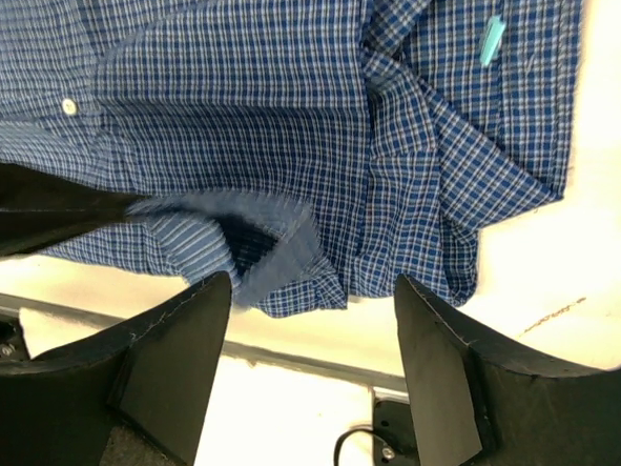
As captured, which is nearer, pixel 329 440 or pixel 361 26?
pixel 361 26

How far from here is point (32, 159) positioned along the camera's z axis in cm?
35.9

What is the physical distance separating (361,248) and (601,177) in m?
0.139

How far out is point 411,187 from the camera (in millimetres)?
234

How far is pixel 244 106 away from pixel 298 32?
5.8 cm

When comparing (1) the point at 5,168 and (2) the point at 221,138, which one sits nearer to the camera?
(1) the point at 5,168

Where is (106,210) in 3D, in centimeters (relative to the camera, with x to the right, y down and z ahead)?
(-10.1, -1.1, 20.7)

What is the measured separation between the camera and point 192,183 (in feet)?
0.988

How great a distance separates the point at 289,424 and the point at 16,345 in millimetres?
347

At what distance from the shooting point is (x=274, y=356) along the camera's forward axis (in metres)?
0.354

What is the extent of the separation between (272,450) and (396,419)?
146mm

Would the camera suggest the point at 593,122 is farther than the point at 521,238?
No

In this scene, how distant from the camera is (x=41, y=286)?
0.445 metres

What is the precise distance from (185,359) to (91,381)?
41mm

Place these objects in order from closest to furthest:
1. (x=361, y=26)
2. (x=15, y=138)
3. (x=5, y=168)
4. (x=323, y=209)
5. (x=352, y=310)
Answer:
1. (x=5, y=168)
2. (x=361, y=26)
3. (x=323, y=209)
4. (x=352, y=310)
5. (x=15, y=138)

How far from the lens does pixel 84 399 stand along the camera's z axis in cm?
6.2

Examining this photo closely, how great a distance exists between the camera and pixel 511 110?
0.212 meters

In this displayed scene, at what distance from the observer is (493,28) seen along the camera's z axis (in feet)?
0.627

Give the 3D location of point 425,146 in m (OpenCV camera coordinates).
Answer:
(0.063, -0.047, 0.224)

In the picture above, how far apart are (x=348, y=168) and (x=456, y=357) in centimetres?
18.3

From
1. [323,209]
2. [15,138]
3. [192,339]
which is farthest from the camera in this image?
[15,138]

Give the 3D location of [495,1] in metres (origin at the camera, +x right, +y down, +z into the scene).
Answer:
(0.092, -0.115, 0.199)

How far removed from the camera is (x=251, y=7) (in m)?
0.225
